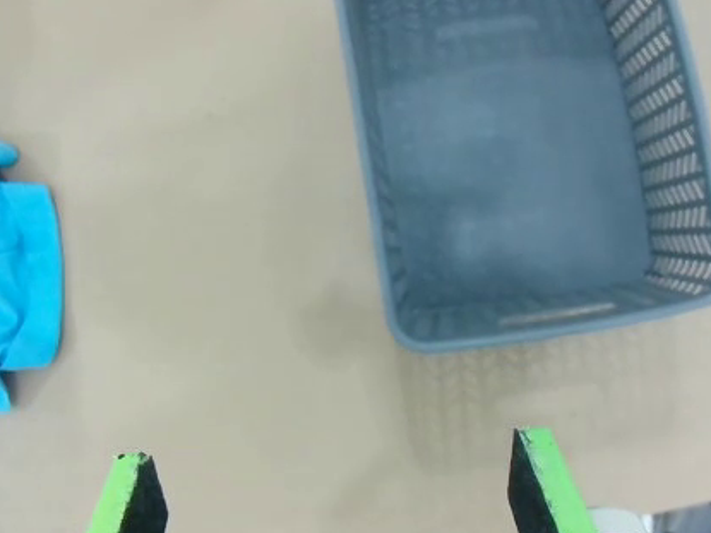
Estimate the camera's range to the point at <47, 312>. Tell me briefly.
The camera is 517mm from the point at <47, 312>.
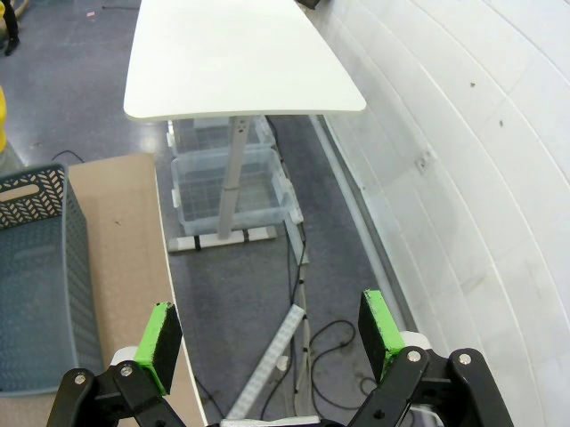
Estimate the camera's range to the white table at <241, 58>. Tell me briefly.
The camera is 781mm from the white table at <241, 58>.
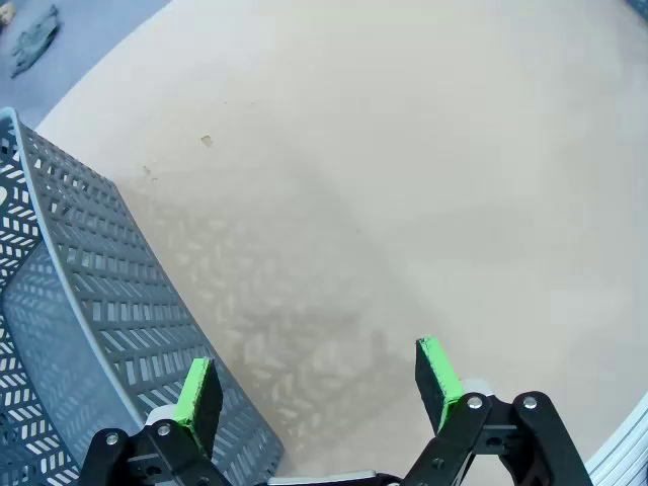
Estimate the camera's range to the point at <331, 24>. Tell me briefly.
The camera is 281mm from the point at <331, 24>.
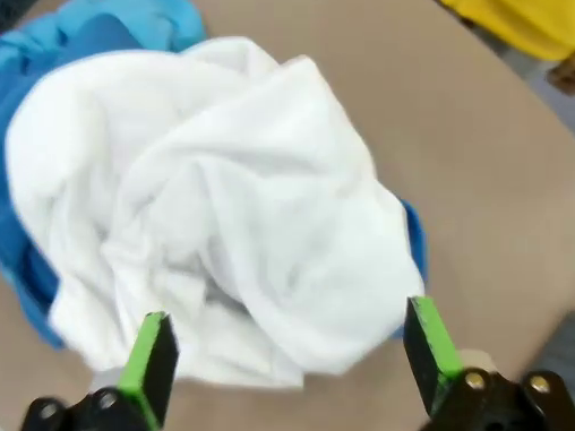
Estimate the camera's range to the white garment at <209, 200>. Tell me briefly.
The camera is 212mm from the white garment at <209, 200>.
